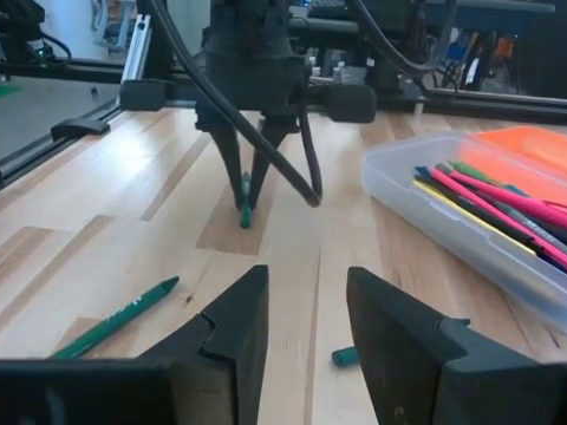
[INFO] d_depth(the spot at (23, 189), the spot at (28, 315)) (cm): 11.6
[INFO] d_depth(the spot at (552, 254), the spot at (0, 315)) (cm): 5.1
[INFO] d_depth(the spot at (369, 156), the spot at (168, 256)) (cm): 9.3
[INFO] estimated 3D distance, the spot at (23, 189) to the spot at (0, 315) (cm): 15.6
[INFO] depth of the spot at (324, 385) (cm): 18.7
